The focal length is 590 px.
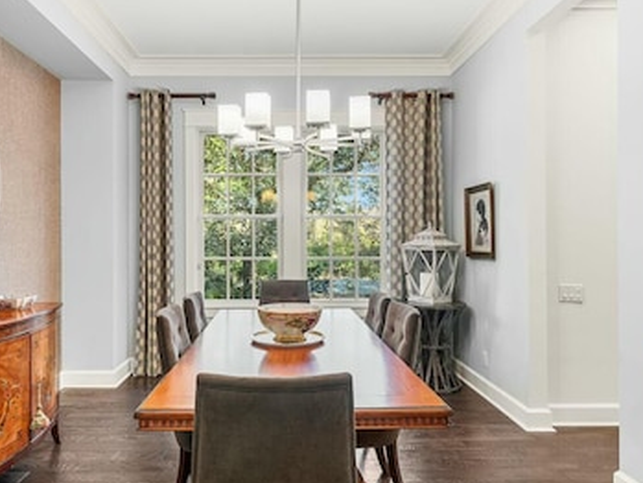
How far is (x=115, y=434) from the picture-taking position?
3.65m

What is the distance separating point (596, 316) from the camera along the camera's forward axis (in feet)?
13.2

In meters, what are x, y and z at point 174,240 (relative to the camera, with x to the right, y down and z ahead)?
(-1.34, -0.01, 5.27)

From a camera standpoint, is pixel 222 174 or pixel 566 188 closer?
pixel 566 188

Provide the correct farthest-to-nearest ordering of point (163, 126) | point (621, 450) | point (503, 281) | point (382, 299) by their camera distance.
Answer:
point (163, 126), point (503, 281), point (382, 299), point (621, 450)

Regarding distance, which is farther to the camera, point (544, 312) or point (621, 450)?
point (544, 312)

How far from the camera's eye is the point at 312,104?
115 inches

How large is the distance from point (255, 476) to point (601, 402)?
10.8 feet

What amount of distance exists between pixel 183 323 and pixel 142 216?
2.21 m

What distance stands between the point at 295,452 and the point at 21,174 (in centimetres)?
344

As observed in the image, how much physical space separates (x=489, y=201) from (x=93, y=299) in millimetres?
3248

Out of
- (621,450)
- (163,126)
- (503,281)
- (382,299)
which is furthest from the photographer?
(163,126)

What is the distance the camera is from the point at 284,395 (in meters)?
1.47

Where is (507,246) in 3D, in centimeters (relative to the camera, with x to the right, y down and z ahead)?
(129, 3, 421)

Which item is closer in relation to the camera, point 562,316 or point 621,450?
point 621,450

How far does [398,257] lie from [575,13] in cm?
230

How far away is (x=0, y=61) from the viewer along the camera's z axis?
3771 mm

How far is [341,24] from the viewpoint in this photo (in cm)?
451

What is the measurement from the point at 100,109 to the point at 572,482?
13.9ft

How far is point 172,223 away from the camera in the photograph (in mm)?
5210

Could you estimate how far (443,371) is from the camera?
475 cm

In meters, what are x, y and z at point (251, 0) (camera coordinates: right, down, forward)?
(-0.49, -1.66, 4.03)

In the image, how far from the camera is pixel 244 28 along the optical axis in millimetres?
4546
